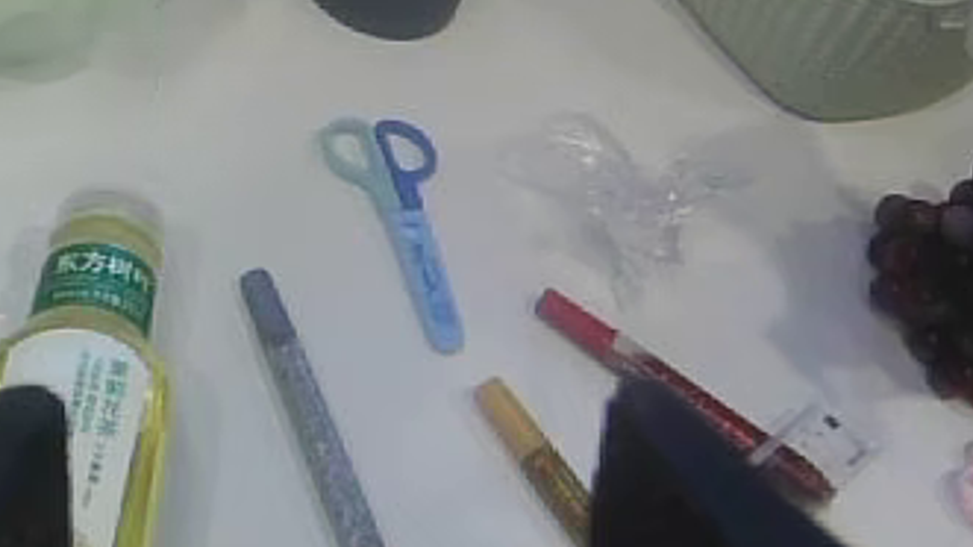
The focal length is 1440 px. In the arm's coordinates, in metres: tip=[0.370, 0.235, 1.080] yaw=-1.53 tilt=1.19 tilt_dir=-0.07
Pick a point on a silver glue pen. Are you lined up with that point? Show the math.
Silver glue pen: pixel (304, 389)
Where the gripper would land, going straight down: below the picture
Gap right in the picture ~ 0.084 m
Gap up in the picture ~ 0.237 m
Picture right, in the arm's axes = (cos(yaw), sin(yaw)) = (cos(-1.53), sin(-1.53)) = (0.041, -0.999)
Picture up, in the arm's axes = (-sin(yaw), cos(yaw)) = (0.999, 0.041)
Move = gap right * picture right + gap up * picture up = 0.084 * (0.041, -0.999) + 0.237 * (0.999, 0.041) = (0.240, -0.074) m
Goal = tip + move = (0.370, 0.235) + (0.240, -0.074) = (0.610, 0.161) m
Distance to move = sqrt(0.240**2 + (-0.074)**2) = 0.251 m
Lined up (within 0.02 m)? 0.251 >= 0.02, so no
